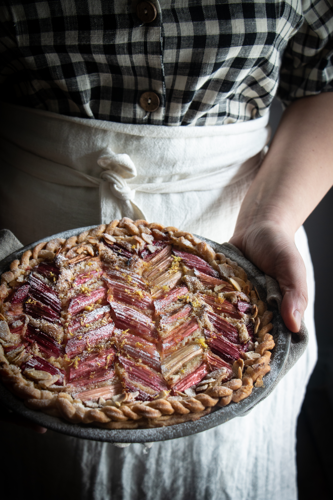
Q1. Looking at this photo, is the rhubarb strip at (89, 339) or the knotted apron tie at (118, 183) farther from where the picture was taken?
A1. knotted apron tie

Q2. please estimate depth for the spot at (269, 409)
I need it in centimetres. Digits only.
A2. 58.8

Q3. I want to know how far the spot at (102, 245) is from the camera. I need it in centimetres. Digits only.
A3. 51.7

